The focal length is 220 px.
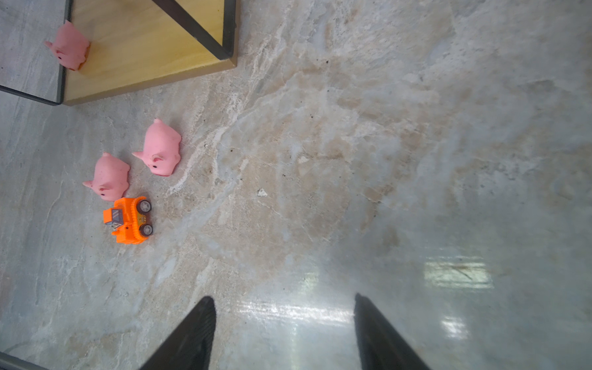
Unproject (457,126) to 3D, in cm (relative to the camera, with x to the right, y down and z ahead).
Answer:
(9.8, -3.3, 14.0)

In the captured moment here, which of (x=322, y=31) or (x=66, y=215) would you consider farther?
(x=66, y=215)

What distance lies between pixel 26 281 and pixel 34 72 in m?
0.318

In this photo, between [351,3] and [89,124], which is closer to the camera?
[351,3]

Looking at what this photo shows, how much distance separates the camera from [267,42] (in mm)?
192

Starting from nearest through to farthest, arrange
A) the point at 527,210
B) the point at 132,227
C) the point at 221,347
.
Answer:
1. the point at 527,210
2. the point at 221,347
3. the point at 132,227

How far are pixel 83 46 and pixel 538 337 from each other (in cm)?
48.5

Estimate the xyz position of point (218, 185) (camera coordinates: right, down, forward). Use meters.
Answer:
(-0.071, 0.000, 0.199)

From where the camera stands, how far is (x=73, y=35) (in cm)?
25.6

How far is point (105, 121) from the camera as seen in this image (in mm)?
268

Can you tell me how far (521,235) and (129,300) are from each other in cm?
32.9

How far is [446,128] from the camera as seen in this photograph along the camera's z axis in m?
0.142

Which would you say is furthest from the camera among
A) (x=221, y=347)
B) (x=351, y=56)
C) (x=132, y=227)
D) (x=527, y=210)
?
(x=132, y=227)

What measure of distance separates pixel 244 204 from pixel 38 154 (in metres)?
0.385

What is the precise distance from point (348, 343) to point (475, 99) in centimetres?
16.5

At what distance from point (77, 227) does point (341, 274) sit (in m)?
0.334

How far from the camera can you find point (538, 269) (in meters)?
0.124

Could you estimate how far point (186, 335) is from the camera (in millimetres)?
69

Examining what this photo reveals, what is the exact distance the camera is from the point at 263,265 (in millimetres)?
178

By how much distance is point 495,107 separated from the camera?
13.4cm

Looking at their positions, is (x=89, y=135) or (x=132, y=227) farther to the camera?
(x=89, y=135)

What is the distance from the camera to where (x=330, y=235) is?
0.162 meters

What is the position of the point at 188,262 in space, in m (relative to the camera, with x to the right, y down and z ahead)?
(-0.102, 0.068, 0.205)
